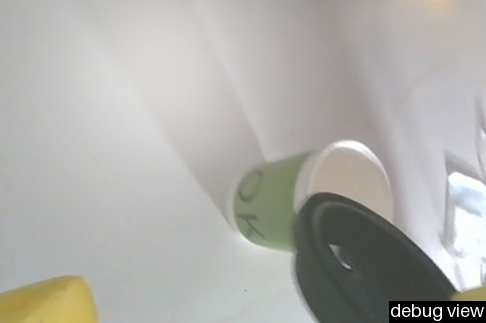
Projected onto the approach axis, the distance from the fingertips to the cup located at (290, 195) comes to twenty-two centimetres.
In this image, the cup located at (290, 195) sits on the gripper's left.
